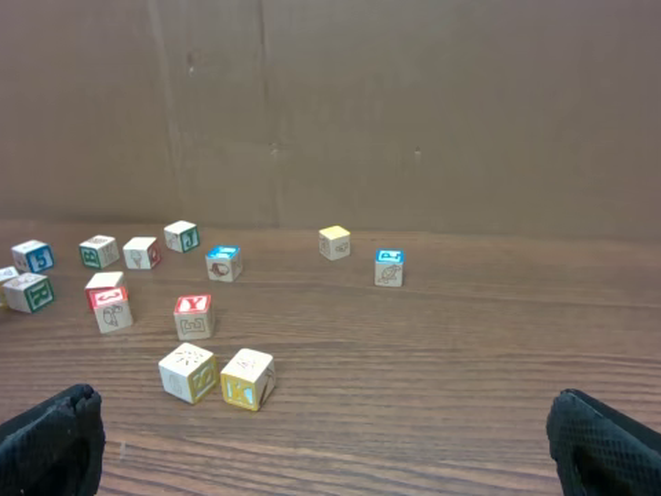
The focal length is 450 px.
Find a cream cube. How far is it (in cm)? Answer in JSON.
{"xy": [189, 365], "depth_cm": 33.5}
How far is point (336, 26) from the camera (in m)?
0.528
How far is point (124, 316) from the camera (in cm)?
43.3
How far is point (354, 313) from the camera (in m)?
0.447
